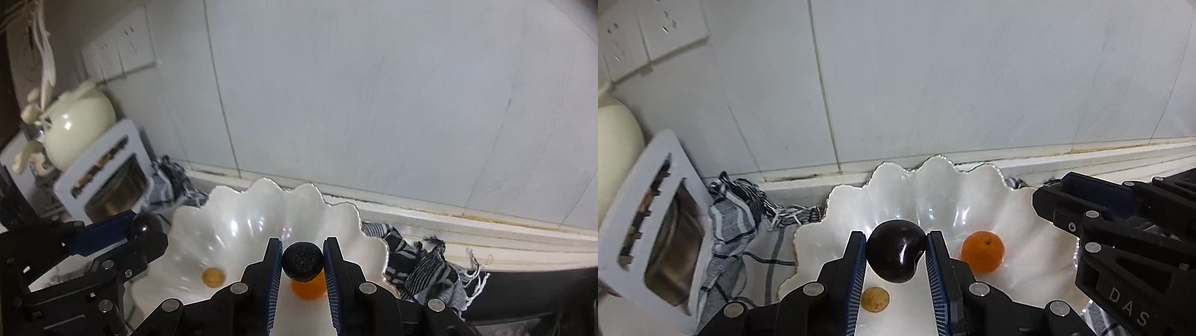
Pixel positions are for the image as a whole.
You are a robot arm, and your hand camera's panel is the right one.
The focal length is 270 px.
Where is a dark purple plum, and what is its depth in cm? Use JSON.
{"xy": [894, 257], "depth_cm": 11.2}
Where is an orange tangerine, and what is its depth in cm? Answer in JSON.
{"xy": [983, 251], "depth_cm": 25.2}
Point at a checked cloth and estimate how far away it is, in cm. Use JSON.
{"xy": [737, 223], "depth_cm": 27.9}
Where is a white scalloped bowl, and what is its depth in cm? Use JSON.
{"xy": [1031, 293], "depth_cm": 23.5}
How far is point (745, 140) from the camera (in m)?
0.28
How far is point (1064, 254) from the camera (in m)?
0.23
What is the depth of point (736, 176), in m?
0.32
